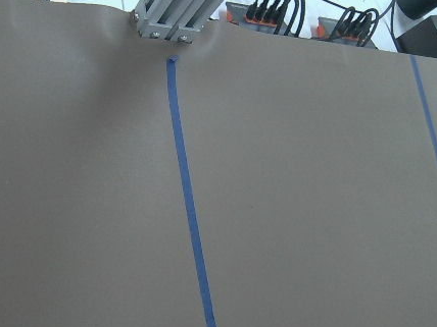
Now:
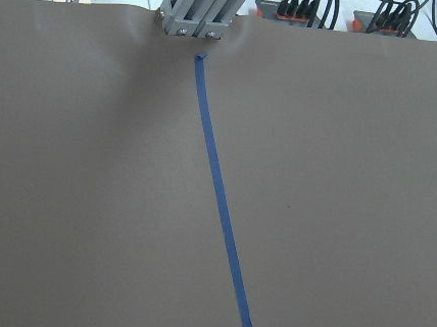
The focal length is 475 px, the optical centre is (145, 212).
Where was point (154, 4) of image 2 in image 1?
[128, 5]
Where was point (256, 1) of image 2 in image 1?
[227, 3]
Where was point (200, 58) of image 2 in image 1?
[172, 61]
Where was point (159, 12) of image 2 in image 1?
[134, 14]
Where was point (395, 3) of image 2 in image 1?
[357, 12]
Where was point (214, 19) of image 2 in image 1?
[187, 24]
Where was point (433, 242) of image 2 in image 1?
[382, 242]
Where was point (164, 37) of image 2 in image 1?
[138, 39]
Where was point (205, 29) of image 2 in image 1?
[178, 33]
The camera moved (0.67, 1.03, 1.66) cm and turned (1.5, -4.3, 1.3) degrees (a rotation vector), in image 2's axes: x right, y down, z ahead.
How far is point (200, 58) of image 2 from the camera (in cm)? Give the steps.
In image 1: (172, 61)
Lens distortion: small
With the camera's turn undone = (172, 61) rotated by (-1.5, 4.3, -1.3) degrees = (204, 73)
Disparity in y = 73 - 58 = 15 px
Pixels from centre = 73 - 212 = -139 px
Depth = (focal length × move down - pixels from centre × move ahead) / disparity = (475 × 1.03 - (-139) × 1.66) / 15 = (489.25 - (-230.74)) / 15 = 719.99 / 15 = 48.0 cm
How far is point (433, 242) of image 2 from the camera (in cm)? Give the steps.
In image 1: (382, 242)
Lens distortion: small
With the camera's turn undone = (382, 242) rotated by (-1.5, 4.3, -1.3) degrees = (430, 250)
Disparity in y = 250 - 242 = 8 px, too small to triangulate
Estimated depth ≈ 51.9 cm
